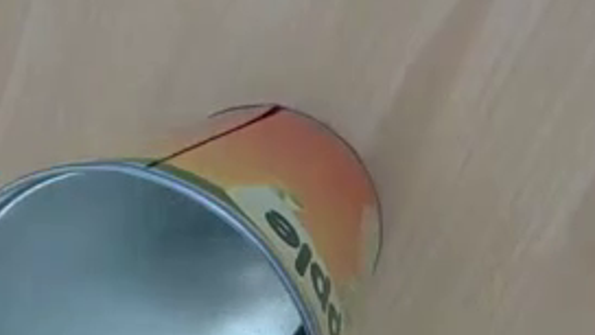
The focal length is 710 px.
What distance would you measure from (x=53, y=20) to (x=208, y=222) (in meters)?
0.125

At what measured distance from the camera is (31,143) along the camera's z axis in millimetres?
221

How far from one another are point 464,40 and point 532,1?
2.1 centimetres

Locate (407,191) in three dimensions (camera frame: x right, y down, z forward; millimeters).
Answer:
(32, 8, 210)

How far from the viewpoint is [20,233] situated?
127mm

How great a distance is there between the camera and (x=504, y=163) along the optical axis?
20.8 cm

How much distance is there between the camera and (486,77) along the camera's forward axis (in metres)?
0.209

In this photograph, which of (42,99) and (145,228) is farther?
(42,99)

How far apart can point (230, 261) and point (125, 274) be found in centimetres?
2.0

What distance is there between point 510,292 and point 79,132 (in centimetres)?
13.9

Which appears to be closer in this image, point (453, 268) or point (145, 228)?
point (145, 228)

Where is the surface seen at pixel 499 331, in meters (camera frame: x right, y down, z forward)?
(0.059, 0.048, 0.208)

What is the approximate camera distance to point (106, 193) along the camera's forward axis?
12.6cm

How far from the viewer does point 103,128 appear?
219mm

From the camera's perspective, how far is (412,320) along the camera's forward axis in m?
0.210

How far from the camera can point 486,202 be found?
20.8 centimetres

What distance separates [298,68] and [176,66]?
0.122 ft

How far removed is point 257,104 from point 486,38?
0.068 metres

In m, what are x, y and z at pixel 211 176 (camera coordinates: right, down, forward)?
(-0.015, 0.002, 0.119)

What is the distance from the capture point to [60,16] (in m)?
0.221
